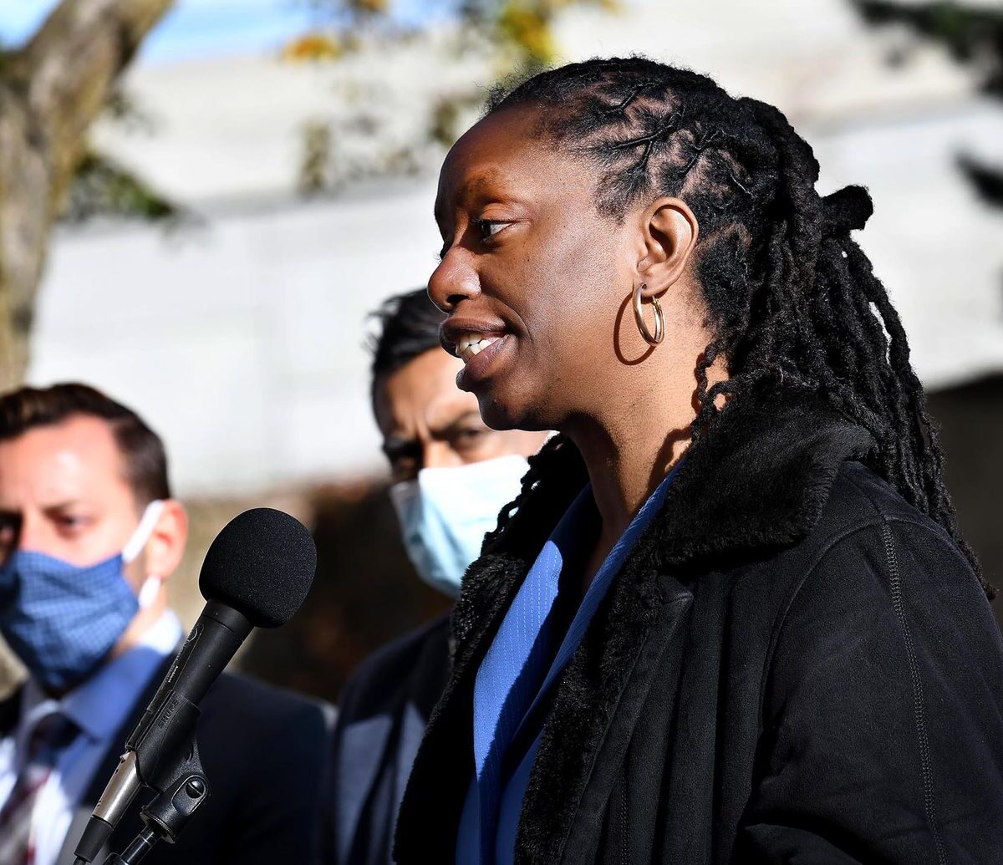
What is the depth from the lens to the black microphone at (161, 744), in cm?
200.9
